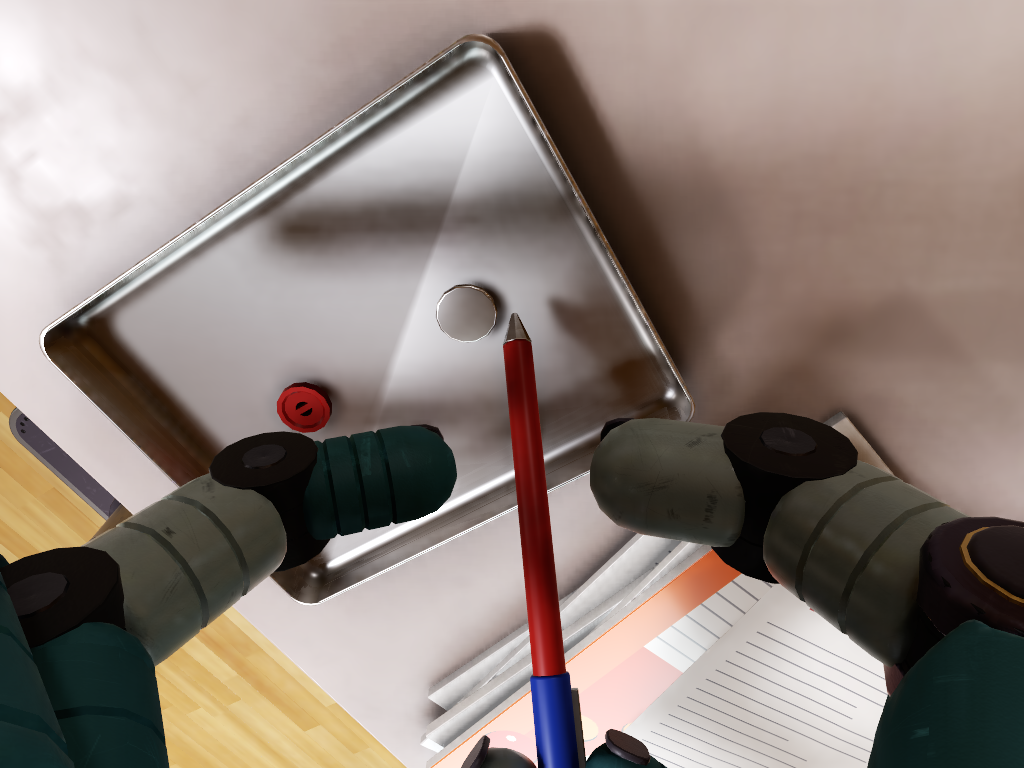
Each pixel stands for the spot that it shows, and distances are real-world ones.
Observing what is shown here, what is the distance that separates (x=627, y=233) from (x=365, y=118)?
10.2 cm

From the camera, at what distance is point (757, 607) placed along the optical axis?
0.295 m

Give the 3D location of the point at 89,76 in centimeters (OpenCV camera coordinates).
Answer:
(-14.3, -10.4, 22.3)

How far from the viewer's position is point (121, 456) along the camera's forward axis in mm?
293

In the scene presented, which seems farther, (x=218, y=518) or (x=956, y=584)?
(x=218, y=518)

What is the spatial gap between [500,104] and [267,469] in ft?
0.474

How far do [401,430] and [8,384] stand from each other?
20.8 cm

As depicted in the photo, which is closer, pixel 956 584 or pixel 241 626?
pixel 956 584

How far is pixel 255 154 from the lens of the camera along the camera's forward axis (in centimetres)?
23.5

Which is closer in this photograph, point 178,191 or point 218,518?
point 218,518

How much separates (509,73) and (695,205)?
3.32 inches

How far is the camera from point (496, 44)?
0.656 feet

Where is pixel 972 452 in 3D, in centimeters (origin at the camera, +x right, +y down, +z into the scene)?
(20.3, 3.0, 29.2)

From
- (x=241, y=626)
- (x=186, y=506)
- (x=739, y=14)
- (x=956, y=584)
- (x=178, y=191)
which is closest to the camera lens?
(x=956, y=584)

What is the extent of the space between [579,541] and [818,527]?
0.183 m

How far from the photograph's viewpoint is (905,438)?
289mm

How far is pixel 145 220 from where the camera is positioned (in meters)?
0.246

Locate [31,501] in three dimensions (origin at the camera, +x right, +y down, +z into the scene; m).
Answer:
(-1.224, 0.299, 1.687)

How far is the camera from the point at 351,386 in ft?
0.902

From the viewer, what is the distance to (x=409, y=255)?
250 millimetres

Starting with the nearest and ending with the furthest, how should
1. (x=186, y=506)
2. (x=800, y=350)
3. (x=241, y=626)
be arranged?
(x=186, y=506), (x=800, y=350), (x=241, y=626)

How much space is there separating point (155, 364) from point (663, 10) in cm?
23.2

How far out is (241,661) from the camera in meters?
1.954
